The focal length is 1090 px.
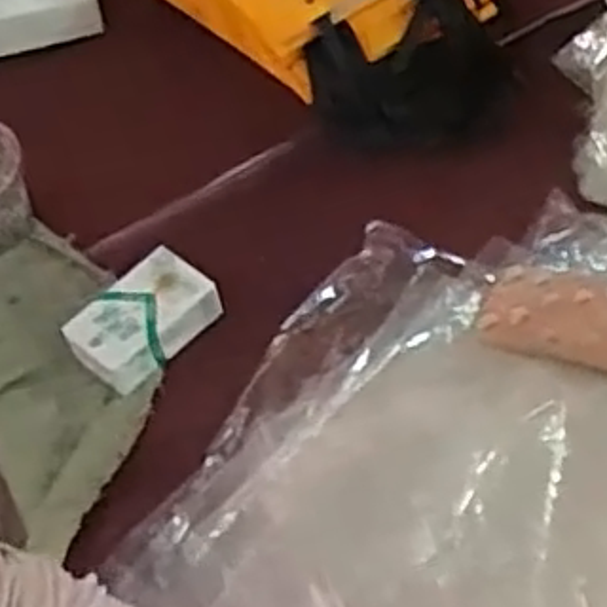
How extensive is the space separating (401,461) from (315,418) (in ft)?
0.249

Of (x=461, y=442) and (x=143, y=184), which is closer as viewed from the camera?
(x=461, y=442)

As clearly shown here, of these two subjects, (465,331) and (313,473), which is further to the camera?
(465,331)

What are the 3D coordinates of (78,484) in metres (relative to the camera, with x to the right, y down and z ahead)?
(-0.161, 0.130, 0.797)

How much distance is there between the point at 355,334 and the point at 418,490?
165mm

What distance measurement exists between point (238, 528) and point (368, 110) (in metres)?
0.404

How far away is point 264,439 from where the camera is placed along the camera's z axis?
2.586 feet

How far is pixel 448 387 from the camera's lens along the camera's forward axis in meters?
0.796

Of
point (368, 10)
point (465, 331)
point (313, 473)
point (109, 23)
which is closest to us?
point (313, 473)

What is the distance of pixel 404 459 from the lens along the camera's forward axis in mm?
752

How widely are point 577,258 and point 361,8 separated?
0.289 meters

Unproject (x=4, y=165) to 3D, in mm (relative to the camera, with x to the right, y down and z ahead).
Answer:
(-244, -113, 908)

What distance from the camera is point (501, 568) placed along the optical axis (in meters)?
0.691

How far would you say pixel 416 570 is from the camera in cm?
70.7

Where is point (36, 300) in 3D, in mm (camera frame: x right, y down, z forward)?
(-219, -3, 912)

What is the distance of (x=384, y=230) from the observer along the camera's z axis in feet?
2.879

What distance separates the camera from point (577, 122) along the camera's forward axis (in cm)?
95.0

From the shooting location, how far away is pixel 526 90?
0.955 meters

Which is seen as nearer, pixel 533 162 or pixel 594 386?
pixel 594 386

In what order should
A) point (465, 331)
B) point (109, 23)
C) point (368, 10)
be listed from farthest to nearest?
point (109, 23) → point (368, 10) → point (465, 331)

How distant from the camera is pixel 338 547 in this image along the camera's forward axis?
28.61 inches

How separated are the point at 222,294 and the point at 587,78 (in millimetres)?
380

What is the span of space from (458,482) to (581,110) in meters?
0.394
